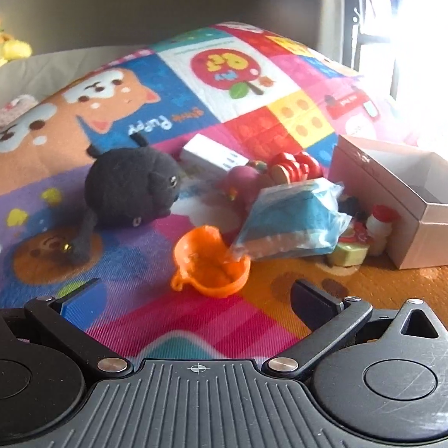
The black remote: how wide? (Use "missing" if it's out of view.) missing
Point to the orange cup. (Use "missing" if it's out of view.) (210,265)
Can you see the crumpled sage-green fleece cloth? No
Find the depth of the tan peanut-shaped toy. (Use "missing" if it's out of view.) missing
